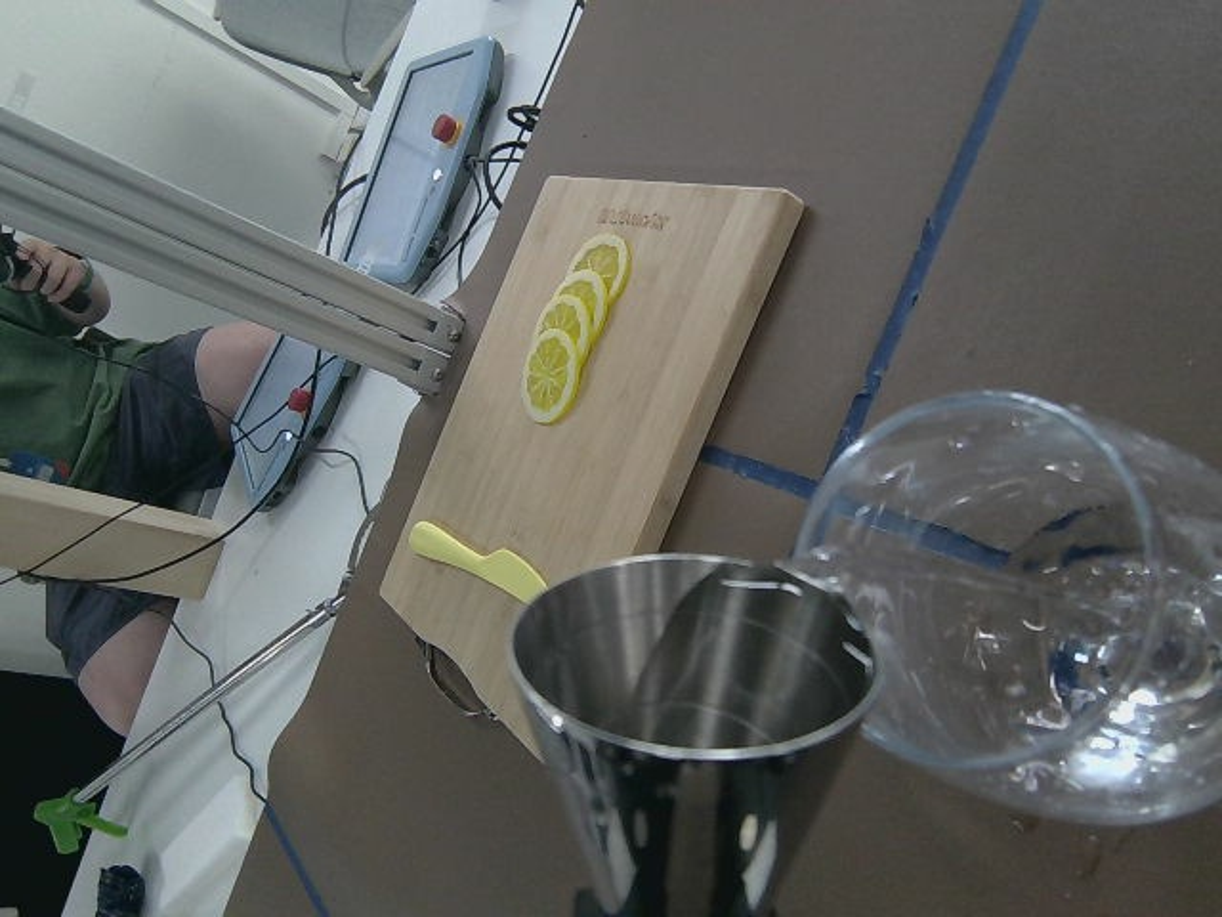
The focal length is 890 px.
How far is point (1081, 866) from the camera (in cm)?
29.3
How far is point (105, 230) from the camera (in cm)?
53.2
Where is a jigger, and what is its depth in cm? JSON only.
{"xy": [690, 669], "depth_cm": 18.7}
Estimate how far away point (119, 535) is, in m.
1.173
